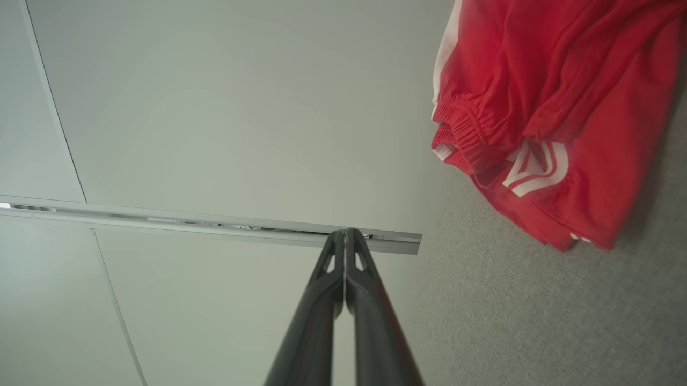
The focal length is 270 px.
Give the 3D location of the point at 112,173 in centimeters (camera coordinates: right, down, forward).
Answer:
(-60.6, -10.8, 67.8)

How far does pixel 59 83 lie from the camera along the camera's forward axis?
1.918ft

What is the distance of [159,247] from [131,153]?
10.60 inches

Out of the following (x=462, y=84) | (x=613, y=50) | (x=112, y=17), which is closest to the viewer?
(x=613, y=50)

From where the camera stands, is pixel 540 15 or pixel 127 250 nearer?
pixel 540 15

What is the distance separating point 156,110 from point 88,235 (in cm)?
41.3

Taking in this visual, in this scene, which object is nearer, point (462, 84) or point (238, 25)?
point (462, 84)

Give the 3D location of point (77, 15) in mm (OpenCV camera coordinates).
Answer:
(-578, -432, 532)

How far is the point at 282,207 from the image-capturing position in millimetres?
736

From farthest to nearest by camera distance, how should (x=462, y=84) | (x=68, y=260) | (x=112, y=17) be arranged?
(x=68, y=260) → (x=112, y=17) → (x=462, y=84)

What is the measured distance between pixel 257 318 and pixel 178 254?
0.32 meters

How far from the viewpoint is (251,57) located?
590mm

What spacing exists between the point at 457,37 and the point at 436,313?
307 millimetres

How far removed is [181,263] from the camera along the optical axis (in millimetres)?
776

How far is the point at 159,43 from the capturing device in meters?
0.57

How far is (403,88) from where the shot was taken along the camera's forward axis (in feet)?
2.06

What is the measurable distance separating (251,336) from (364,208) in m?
0.58

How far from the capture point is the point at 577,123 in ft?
0.56

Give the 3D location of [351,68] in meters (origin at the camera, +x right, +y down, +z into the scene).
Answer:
(0.016, -0.337, 0.609)

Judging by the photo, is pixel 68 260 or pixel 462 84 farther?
pixel 68 260

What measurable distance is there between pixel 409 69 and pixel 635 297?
61.2cm

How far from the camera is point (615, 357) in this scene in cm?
13.3

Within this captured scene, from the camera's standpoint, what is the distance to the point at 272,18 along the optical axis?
56.2cm
